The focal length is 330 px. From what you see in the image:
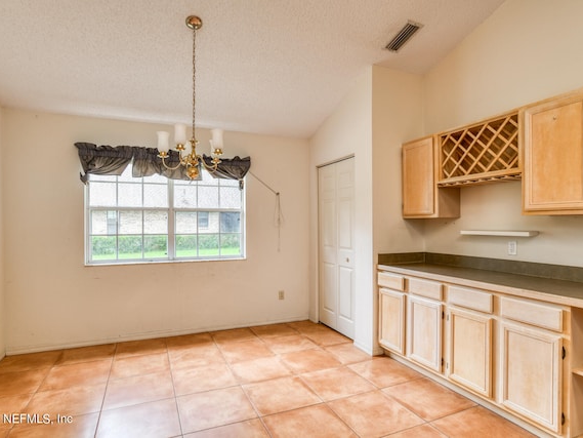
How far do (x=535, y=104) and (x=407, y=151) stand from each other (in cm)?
121

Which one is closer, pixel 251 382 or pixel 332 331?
pixel 251 382

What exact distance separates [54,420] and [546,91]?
432 centimetres

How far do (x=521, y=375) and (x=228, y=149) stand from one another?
3651 mm

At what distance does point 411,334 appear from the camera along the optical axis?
298cm

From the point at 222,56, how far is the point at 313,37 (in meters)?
0.84

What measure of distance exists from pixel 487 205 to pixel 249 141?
9.32ft

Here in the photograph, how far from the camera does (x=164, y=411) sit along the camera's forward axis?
239 cm

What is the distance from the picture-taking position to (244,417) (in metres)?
2.31

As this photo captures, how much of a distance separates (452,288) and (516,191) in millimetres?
990

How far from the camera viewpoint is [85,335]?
12.0 ft

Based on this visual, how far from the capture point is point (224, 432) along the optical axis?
84.6 inches

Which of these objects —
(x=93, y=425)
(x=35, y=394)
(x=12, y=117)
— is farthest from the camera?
(x=12, y=117)

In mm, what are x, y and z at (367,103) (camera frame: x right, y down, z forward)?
(781, -1192, 3421)

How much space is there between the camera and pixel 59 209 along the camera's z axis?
3582 mm

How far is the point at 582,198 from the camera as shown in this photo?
2.04 meters

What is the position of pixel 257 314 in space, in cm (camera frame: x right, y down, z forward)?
(-45, 127, 441)

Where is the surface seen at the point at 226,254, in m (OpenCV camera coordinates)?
(-0.84, 0.47, 4.34)

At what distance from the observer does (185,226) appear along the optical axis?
13.5 feet

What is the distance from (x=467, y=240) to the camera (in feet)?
10.4

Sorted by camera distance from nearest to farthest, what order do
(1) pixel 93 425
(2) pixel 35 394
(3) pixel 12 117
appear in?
(1) pixel 93 425 → (2) pixel 35 394 → (3) pixel 12 117

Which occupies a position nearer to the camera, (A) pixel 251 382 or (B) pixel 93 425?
(B) pixel 93 425

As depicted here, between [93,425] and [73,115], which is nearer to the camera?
[93,425]
